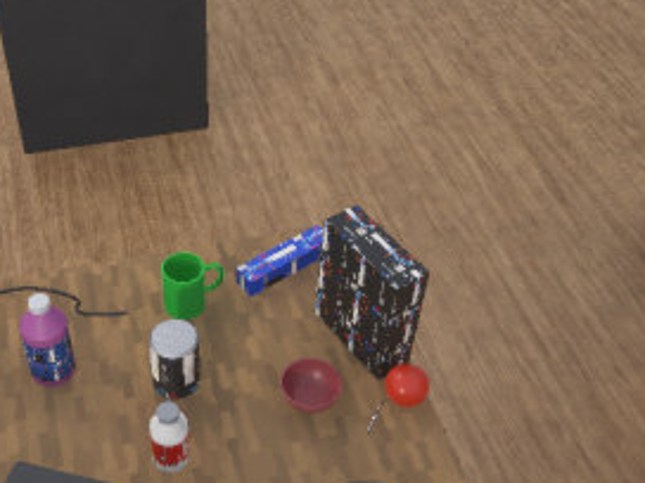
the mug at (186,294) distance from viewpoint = 145cm
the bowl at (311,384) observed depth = 141cm
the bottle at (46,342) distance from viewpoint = 130cm
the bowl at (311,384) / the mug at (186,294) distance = 25cm
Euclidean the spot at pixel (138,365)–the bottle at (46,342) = 17cm
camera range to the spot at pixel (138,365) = 142cm
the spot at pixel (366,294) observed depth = 136cm
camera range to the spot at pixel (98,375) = 140cm
